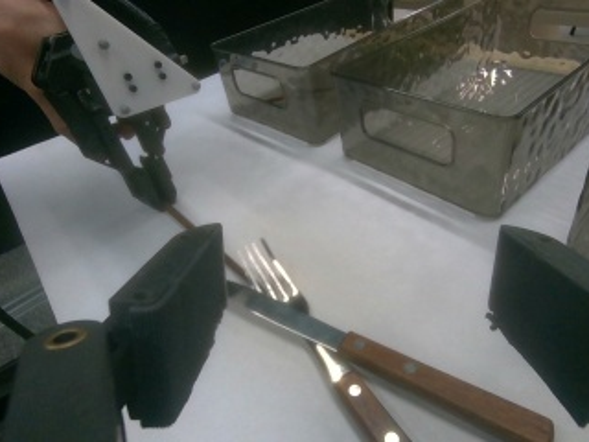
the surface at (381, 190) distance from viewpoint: 311 millimetres
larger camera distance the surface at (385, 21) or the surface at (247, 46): the surface at (385, 21)
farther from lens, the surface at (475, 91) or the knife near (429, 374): the surface at (475, 91)
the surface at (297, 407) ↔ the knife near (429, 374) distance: 65 millimetres
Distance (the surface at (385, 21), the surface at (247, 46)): 217 millimetres
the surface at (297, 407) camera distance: 194 millimetres
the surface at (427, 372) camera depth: 181 millimetres
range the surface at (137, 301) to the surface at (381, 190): 264 millimetres
